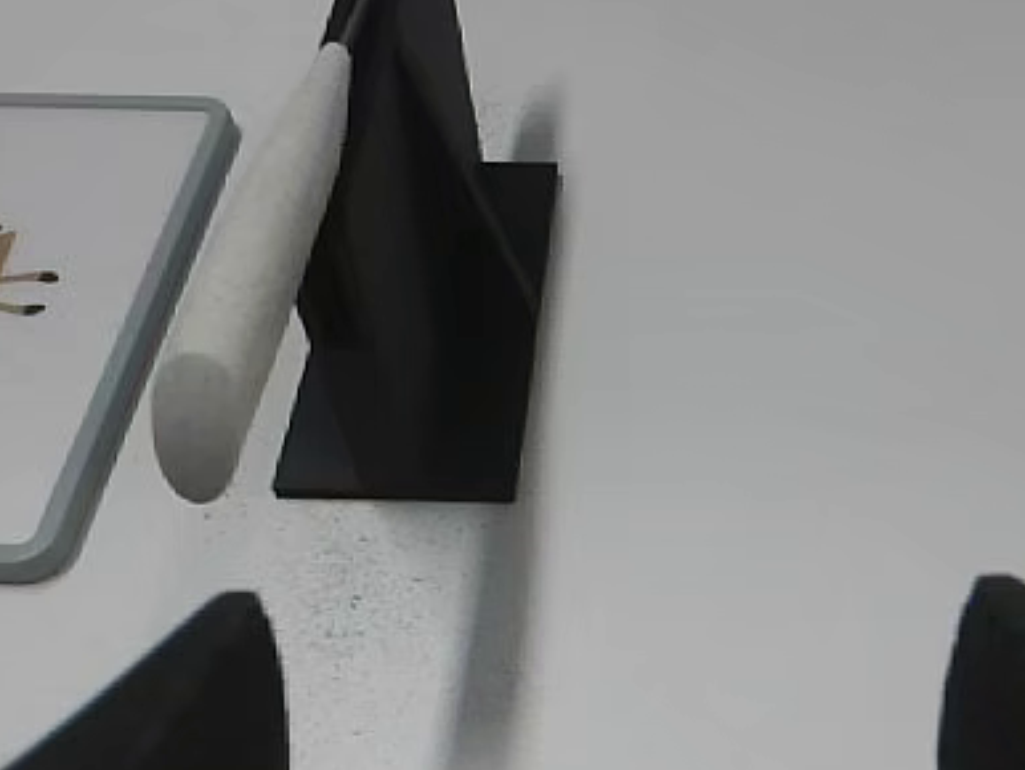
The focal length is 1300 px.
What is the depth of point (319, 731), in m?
0.366
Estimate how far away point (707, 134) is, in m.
0.512
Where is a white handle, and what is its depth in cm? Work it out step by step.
Location: (237, 306)
Edges: (208, 252), (298, 284)
Size in pixels = √((298 - 208)² + (284 - 252)²) = 96 px
Actual size ≈ 2.0 cm
Depth = focal length × actual size / size in pixels = 1300 × 2.0 / 96 = 27.1 cm
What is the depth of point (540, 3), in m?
0.565
